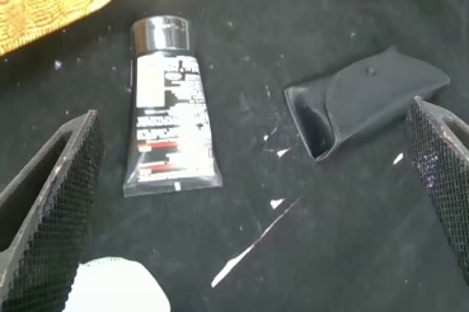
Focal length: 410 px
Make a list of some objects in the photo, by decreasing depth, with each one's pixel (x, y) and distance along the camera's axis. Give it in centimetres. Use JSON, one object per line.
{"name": "black leather pouch", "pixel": [370, 94], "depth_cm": 37.4}
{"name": "black tube", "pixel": [170, 147], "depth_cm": 30.2}

